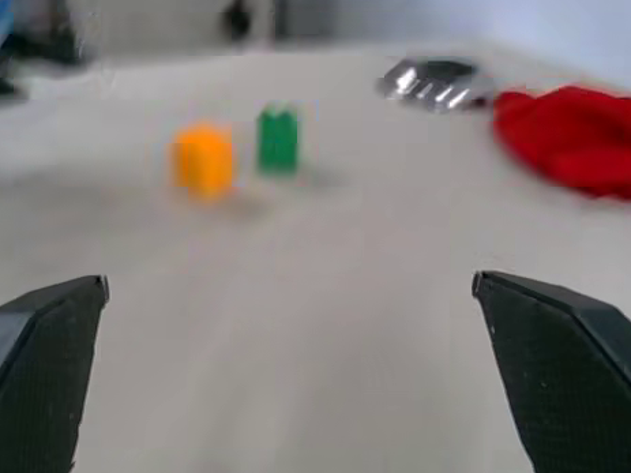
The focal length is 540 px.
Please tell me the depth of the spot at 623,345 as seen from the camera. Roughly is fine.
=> 3 inches.
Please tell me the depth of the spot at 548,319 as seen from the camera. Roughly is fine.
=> 3 inches.
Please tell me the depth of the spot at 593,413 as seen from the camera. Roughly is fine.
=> 3 inches.
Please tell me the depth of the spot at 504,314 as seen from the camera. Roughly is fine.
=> 4 inches.
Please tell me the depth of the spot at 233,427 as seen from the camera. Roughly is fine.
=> 9 inches.
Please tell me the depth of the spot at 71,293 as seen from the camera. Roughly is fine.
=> 3 inches.
